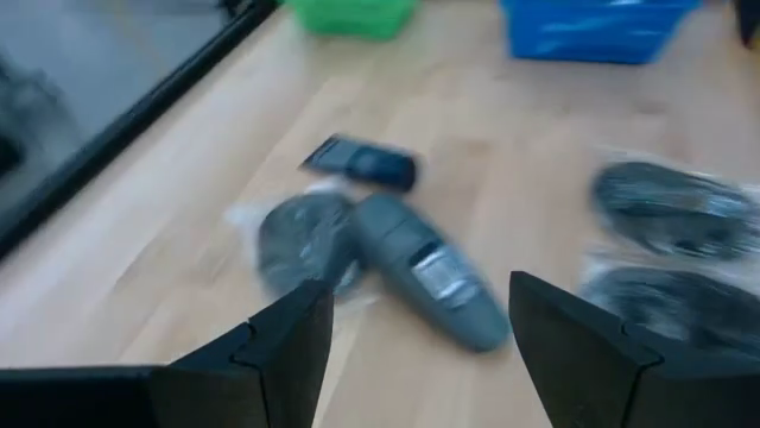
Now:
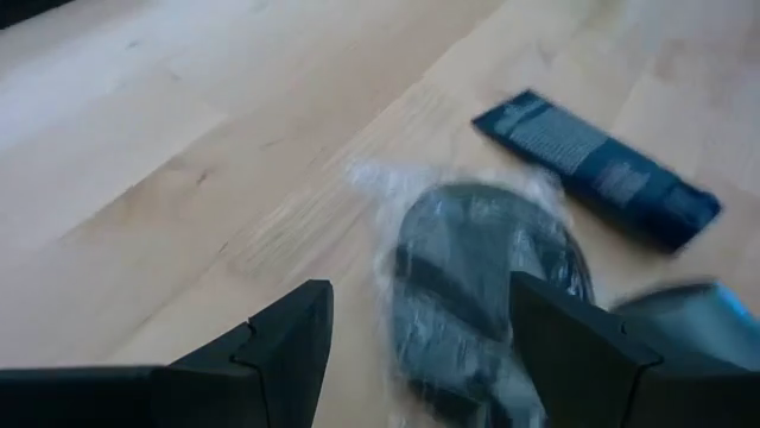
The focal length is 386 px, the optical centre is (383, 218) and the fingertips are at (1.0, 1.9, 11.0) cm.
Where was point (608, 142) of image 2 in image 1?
[360, 148]
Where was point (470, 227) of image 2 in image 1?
[294, 221]
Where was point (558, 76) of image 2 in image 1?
[354, 119]
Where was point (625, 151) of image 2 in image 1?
[366, 148]
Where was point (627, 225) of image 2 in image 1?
[379, 184]
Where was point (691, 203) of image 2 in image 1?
[396, 163]
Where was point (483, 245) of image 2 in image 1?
[300, 227]
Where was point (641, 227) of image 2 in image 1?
[384, 183]
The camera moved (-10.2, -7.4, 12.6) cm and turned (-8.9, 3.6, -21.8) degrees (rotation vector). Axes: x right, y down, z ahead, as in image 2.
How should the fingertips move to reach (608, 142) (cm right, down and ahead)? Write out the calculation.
In image 1: (360, 148)
Lens distortion: small
Without the rotation = (360, 148) rotated by (8.9, -3.6, 21.8) degrees = (375, 76)
Shift in x = 375 - 608 = -233 px
Pixels from centre = 375 - 383 = -8 px
Depth = (focal length × move right - pixels from centre × move ahead) / shift = (386 × (-10.2) - (-8) × 12.6) / (-233) = (-3937.2 - (-100.8)) / (-233) = -3836.4 / (-233) = 16.5 cm
Right of the camera = (x - centre x) × depth / focal length = (608 - 383) × 16.5 / 386 = 9.6 cm
Down from the camera = (y - centre y) × depth / focal length = (142 - 218) × 16.5 / 386 = -3.2 cm
Offset = (right, down, depth) - fingertips = (9.6, -3.2, 16.5) - (1.0, 1.9, 11.0) = (8.6, -5.1, 5.5) cm
Would closing now pinch that exact spot? no
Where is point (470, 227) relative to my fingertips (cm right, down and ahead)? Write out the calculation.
In image 1: (294, 221)
Lens distortion: small
Without the rotation = (294, 221) rotated by (8.9, -3.6, 21.8) degrees = (284, 122)
Shift in x = 284 - 470 = -186 px
Pixels from centre = 284 - 383 = -99 px
Depth = (focal length × move right - pixels from centre × move ahead) / shift = (386 × (-10.2) - (-99) × 12.6) / (-186) = (-3937.2 - (-1247.4)) / (-186) = -2689.8 / (-186) = 14.5 cm
Right of the camera = (x - centre x) × depth / focal length = (470 - 383) × 14.5 / 386 = 3.3 cm
Down from the camera = (y - centre y) × depth / focal length = (227 - 218) × 14.5 / 386 = 0.3 cm
Offset = (right, down, depth) - fingertips = (3.3, 0.3, 14.5) - (1.0, 1.9, 11.0) = (2.3, -1.6, 3.5) cm
Would closing now pinch that exact spot? no
